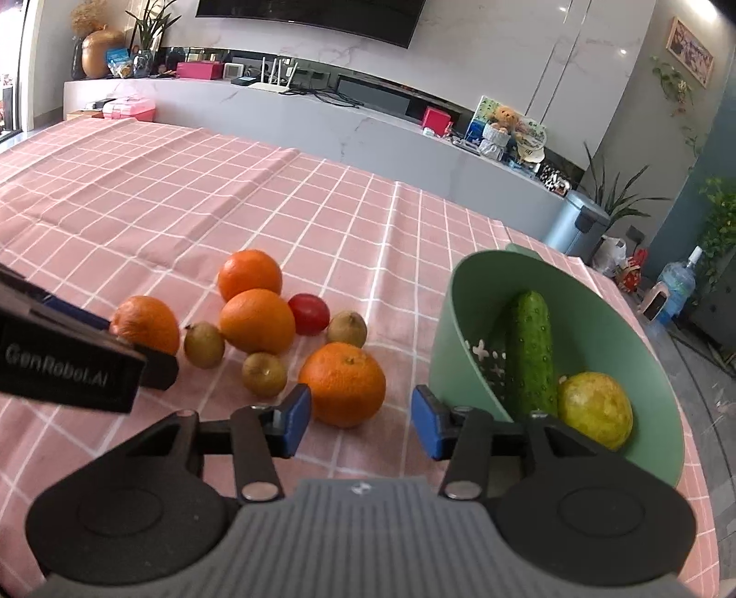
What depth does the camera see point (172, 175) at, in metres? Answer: 0.34 m
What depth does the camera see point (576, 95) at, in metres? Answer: 1.29 m
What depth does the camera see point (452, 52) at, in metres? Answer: 1.31 m
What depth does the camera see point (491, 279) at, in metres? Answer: 0.23 m
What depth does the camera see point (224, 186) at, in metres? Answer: 0.34 m
